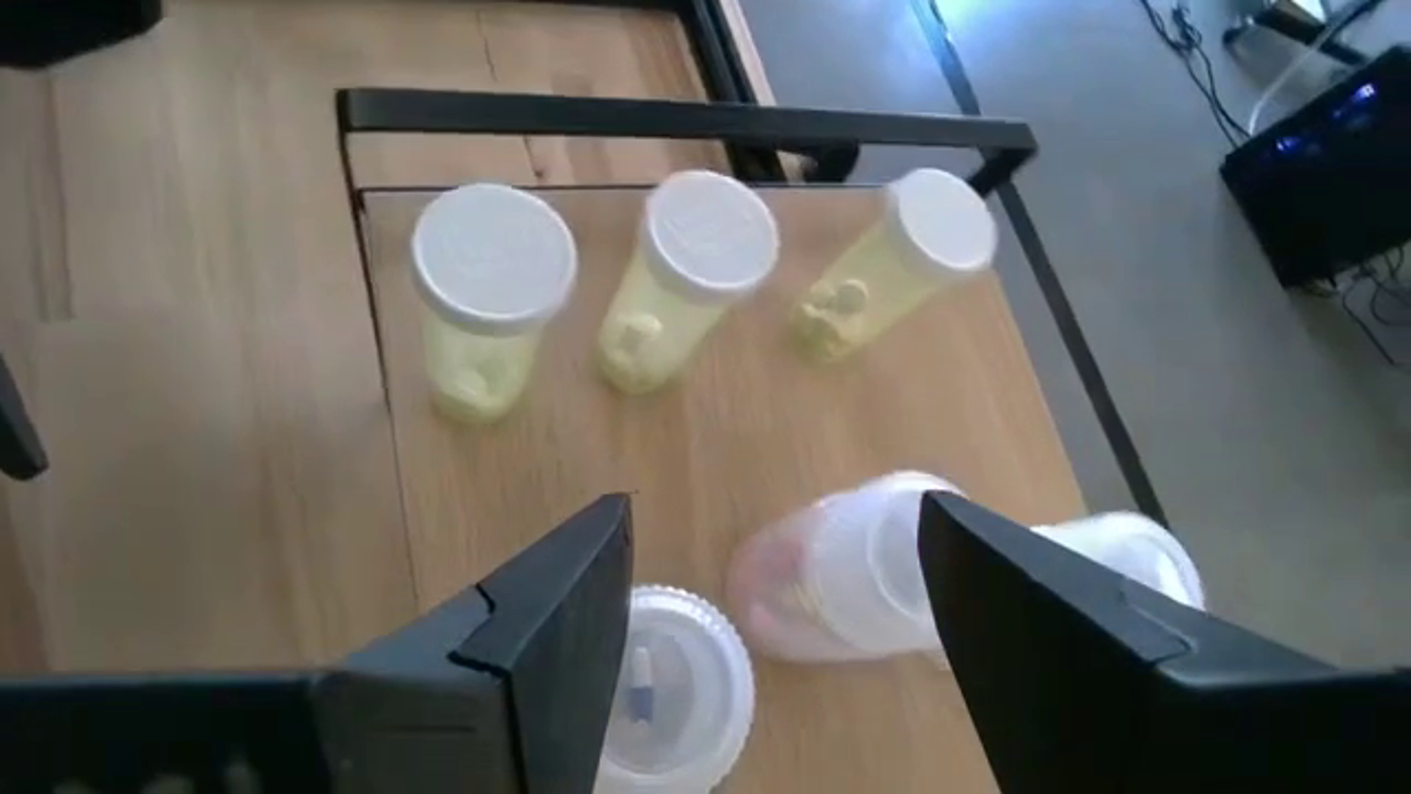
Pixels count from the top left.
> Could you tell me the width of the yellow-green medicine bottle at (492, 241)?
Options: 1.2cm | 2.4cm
2.4cm
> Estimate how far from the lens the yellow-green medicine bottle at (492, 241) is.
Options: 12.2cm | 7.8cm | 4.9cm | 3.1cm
12.2cm
